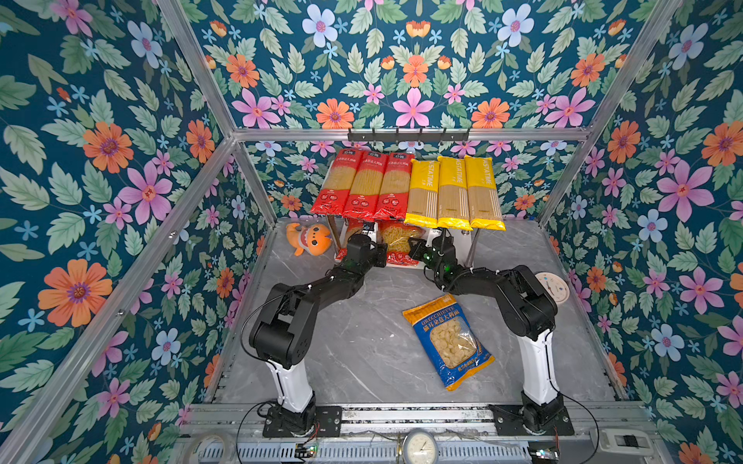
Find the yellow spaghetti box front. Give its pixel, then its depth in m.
(453, 198), 0.766 m
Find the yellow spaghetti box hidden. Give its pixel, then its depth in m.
(485, 213), 0.724 m
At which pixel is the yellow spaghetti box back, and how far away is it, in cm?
(422, 210), 74.1 cm
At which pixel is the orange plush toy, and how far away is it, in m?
(315, 239), 1.051 m
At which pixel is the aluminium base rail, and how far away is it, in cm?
(467, 433), 74.3 cm
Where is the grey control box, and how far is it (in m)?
(610, 440), 0.703 m
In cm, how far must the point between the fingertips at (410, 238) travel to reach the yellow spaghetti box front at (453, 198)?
27.9
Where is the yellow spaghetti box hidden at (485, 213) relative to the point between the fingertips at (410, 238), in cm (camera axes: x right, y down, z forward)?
17.4, -5.6, -28.2
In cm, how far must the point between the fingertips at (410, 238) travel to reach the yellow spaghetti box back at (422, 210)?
27.3
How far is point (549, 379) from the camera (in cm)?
62.8
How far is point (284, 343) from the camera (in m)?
0.491
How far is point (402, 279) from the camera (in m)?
1.045
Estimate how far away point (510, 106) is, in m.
0.892
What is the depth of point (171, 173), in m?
0.727
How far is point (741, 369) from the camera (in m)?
0.563
